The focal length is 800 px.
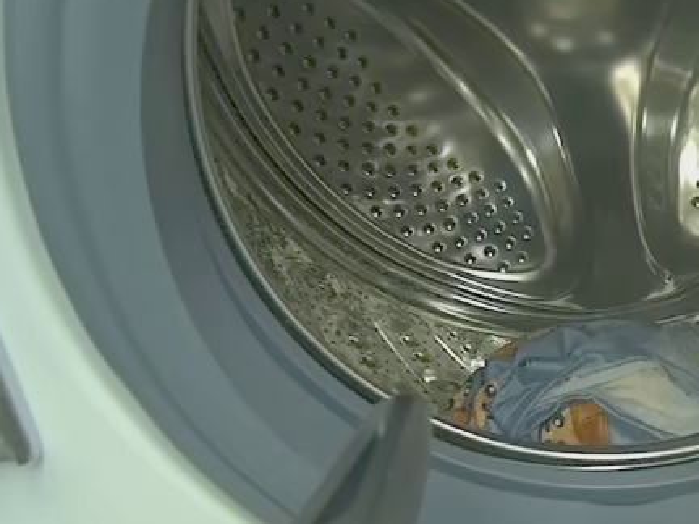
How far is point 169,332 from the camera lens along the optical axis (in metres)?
0.228

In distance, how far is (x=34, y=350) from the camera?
231mm

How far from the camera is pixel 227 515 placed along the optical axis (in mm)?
261

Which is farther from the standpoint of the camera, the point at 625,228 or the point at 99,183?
the point at 625,228

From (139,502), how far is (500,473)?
13.5 cm

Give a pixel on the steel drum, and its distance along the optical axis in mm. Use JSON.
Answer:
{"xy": [575, 28], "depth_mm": 484}

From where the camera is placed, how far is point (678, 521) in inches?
11.41

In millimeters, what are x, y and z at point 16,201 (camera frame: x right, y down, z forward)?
(-71, -13, 207)

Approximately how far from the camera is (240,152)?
537mm

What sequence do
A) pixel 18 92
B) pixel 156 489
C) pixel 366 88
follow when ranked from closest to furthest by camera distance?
pixel 18 92 < pixel 156 489 < pixel 366 88

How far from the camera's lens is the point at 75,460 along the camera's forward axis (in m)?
0.252

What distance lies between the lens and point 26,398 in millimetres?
241

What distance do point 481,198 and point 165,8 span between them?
38.3 cm

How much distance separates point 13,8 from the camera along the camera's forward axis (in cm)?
18.3

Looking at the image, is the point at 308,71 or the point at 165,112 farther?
the point at 308,71

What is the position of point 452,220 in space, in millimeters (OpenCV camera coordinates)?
(69, -28, 562)

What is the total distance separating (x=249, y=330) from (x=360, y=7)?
28.9cm

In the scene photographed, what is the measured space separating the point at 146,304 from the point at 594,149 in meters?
0.374
